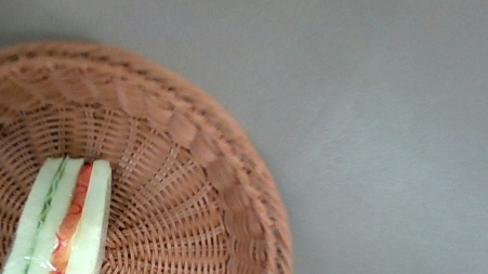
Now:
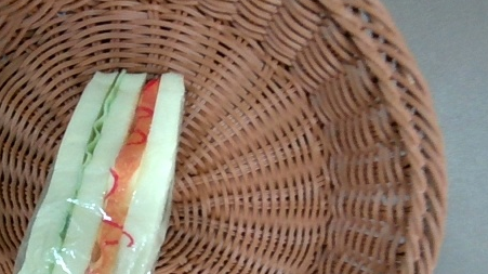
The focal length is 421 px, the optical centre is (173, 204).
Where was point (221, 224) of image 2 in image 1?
[145, 264]
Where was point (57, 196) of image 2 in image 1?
[19, 254]
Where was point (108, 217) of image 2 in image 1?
[54, 268]
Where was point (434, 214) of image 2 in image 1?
[283, 257]
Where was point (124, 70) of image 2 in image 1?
[68, 156]
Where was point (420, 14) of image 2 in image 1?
[280, 111]
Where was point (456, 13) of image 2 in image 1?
[304, 111]
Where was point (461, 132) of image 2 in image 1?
[317, 192]
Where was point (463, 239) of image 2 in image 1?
[328, 269]
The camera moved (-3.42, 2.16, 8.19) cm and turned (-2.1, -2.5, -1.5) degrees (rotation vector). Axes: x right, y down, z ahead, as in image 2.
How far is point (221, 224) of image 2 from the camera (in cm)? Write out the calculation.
Match in image 1: (145, 264)
Lens distortion: small
Corrected for the turn = (145, 264) rotated by (2.1, 2.5, 1.5) degrees = (162, 248)
Shift in x = 162 - 221 = -59 px
Pixels from centre = 162 - 173 = -11 px
Depth = (focal length * move right - pixels from centre * move ahead) / shift = (421 * (-3.42) - (-11) * 8.19) / (-59) = (-1439.82 - (-90.09)) / (-59) = -1349.73 / (-59) = 22.9 cm
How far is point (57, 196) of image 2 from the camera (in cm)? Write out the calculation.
Match in image 1: (19, 254)
Lens distortion: small
Corrected for the turn = (19, 254) rotated by (2.1, 2.5, 1.5) degrees = (39, 234)
Shift in y = 234 - 196 = 38 px
Pixels from centre = 234 - 204 = 30 px
Depth = (focal length * move down - pixels from centre * move ahead) / shift = (421 * 2.16 - 30 * 8.19) / 38 = (909.36 - 245.7) / 38 = 663.66 / 38 = 17.5 cm
